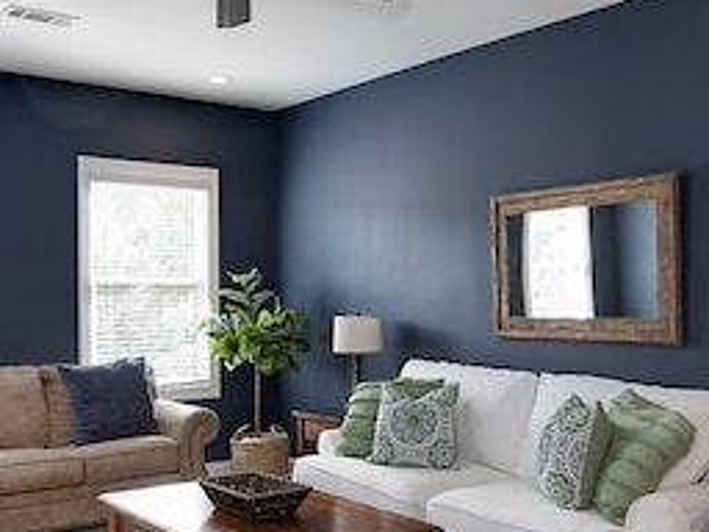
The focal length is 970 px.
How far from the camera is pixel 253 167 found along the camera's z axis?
7.03 meters

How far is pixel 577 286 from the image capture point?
4.85 metres

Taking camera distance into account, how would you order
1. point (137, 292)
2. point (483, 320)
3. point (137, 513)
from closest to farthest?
point (137, 513) → point (483, 320) → point (137, 292)

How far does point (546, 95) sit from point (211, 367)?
10.2 feet

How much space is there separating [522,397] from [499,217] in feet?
3.41

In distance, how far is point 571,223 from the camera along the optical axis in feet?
16.0

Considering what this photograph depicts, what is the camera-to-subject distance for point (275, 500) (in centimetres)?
355

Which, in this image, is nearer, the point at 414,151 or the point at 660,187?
the point at 660,187

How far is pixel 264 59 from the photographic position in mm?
5629

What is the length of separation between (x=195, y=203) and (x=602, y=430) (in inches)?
148

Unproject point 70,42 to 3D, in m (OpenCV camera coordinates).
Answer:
(-1.55, -1.22, 5.21)

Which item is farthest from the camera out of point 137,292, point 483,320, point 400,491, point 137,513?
point 137,292

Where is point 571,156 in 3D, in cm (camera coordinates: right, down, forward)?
(110, -56, 490)

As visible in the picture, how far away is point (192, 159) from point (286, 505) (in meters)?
3.66

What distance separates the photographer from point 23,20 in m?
4.76

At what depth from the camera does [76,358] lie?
6.18 metres

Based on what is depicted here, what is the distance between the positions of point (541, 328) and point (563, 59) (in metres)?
1.38

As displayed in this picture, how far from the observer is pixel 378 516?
3630 mm

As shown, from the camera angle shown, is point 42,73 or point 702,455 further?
point 42,73

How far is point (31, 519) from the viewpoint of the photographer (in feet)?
16.1

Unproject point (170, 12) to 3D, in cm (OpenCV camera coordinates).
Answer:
(-90, -123, 464)

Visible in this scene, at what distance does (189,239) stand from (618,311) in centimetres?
323
